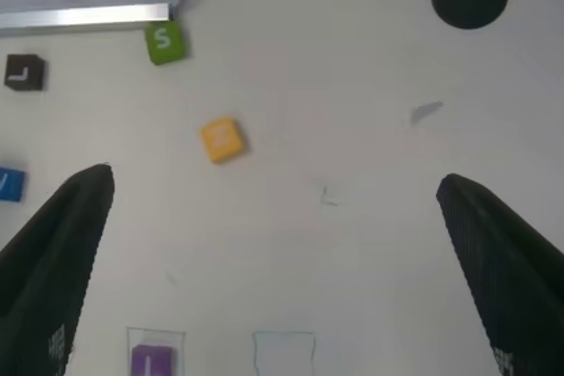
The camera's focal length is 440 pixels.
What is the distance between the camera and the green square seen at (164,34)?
about 37.9 cm
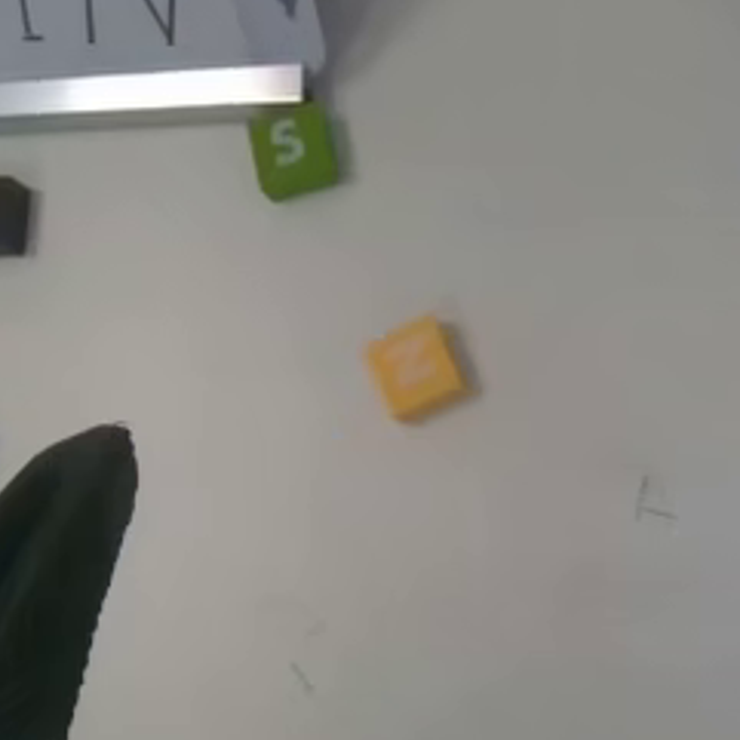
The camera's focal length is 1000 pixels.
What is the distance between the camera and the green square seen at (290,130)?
about 38.6 cm
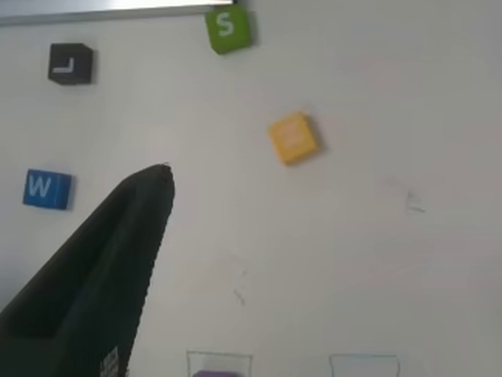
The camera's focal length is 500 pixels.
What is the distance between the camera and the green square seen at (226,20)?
about 38.1 cm
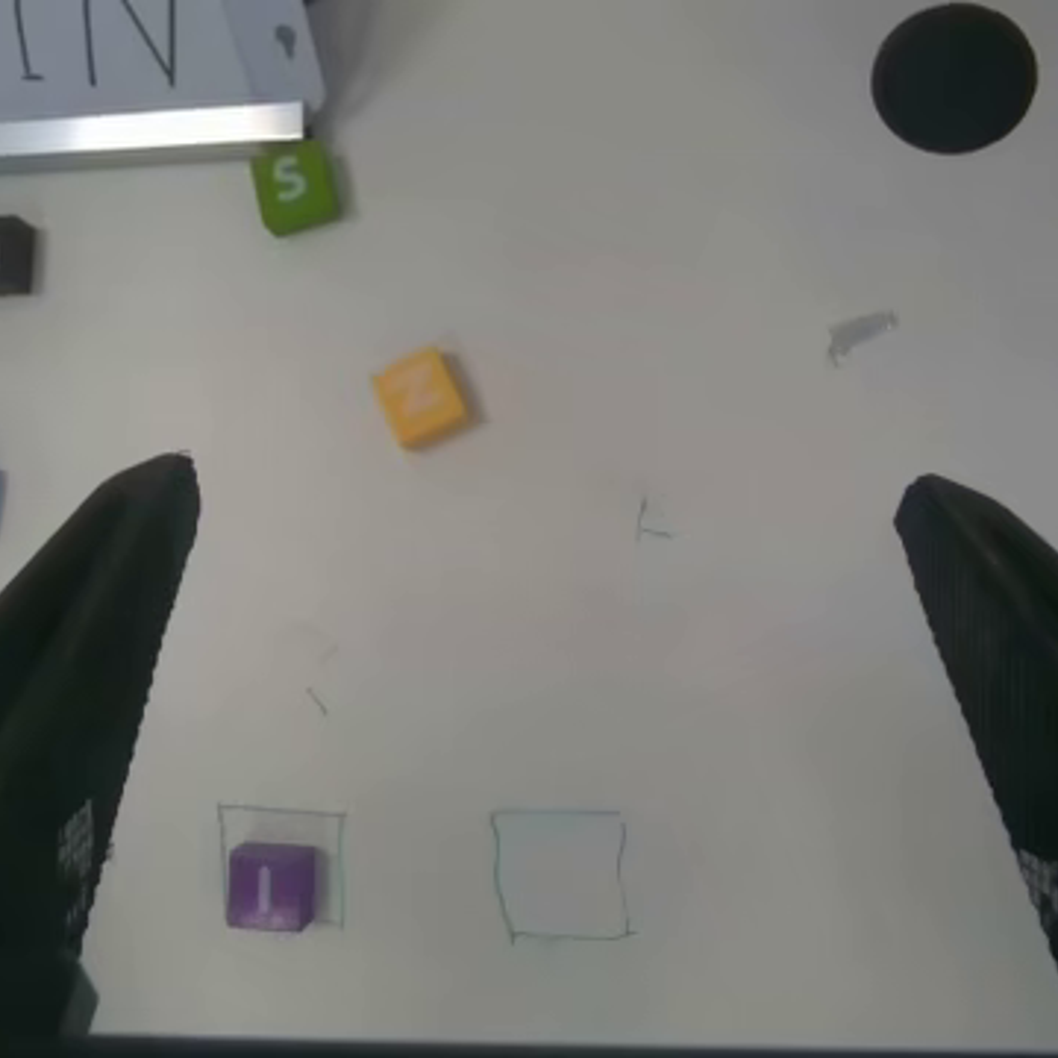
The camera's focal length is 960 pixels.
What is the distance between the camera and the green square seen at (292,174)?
about 37.8 cm
